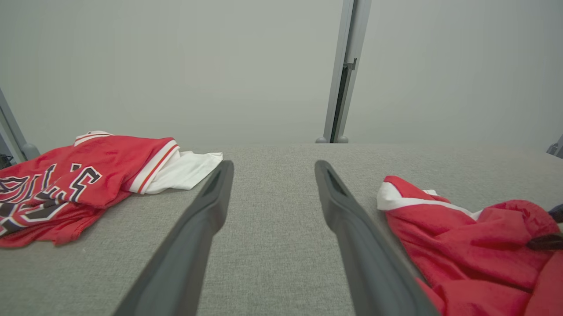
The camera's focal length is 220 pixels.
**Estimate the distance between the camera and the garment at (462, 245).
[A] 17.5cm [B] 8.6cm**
A

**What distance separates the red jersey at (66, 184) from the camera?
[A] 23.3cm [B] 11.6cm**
A

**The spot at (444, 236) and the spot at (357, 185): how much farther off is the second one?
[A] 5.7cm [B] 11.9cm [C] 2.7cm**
B

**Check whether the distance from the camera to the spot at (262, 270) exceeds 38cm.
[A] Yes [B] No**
B

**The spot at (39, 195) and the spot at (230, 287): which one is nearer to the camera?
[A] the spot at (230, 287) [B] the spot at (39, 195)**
A

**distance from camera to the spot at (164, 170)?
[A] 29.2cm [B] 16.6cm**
A

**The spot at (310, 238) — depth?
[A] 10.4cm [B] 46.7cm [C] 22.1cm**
C

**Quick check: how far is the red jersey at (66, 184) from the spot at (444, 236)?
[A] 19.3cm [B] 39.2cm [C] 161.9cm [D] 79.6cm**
B

